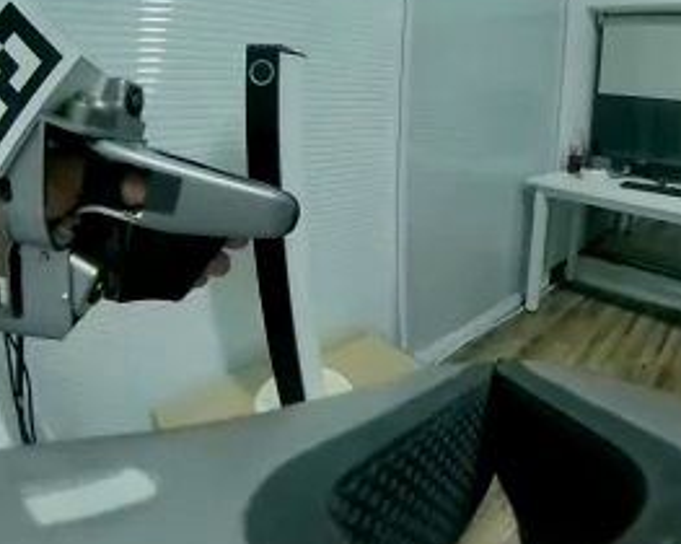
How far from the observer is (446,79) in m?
1.307

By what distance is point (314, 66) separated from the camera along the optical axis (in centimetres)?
104.4

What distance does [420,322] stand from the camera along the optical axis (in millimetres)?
1684

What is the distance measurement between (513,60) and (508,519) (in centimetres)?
179.3

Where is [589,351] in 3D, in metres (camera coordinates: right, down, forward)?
(1.147, 0.443, 1.667)

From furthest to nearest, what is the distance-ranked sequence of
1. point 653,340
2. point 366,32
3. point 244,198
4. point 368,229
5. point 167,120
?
point 653,340 → point 368,229 → point 366,32 → point 167,120 → point 244,198

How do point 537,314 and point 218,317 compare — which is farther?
point 537,314

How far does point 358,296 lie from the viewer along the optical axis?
143.4 centimetres

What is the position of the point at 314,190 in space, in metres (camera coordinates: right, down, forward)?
(-0.082, -0.237, 1.192)

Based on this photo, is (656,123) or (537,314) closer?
(656,123)

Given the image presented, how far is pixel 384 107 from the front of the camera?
121.7 cm

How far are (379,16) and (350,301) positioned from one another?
0.951 metres

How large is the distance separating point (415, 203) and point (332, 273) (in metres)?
0.405

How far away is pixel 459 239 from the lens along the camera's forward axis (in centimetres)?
165.3

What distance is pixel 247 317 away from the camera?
1.218m

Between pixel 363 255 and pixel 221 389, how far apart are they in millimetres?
601

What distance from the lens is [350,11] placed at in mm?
1027

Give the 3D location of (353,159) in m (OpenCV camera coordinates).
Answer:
(0.030, -0.347, 1.225)

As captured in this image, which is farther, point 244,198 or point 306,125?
point 306,125

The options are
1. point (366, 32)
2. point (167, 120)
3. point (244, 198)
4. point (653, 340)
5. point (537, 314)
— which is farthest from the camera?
point (537, 314)

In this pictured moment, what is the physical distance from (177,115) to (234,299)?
19.89 inches

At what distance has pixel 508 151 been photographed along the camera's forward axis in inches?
65.25

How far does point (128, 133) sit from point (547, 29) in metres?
2.065
